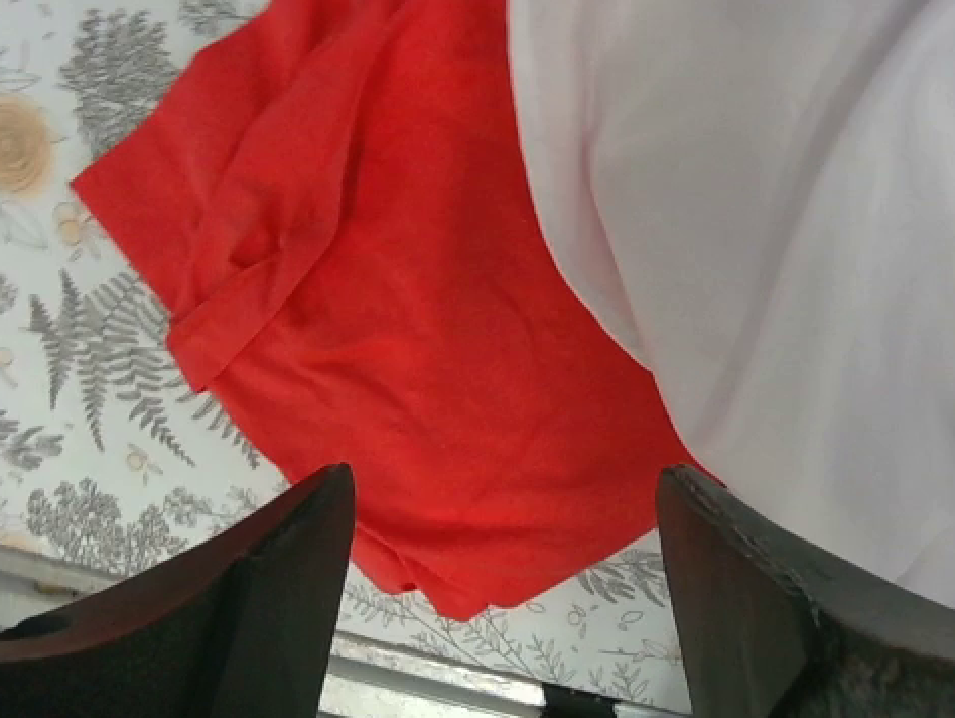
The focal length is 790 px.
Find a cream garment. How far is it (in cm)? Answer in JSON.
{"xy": [835, 120], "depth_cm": 22.2}
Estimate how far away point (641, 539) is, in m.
0.314
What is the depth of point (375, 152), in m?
0.274
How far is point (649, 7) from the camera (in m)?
0.228
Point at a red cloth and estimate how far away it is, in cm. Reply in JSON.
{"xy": [321, 200], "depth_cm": 28.1}
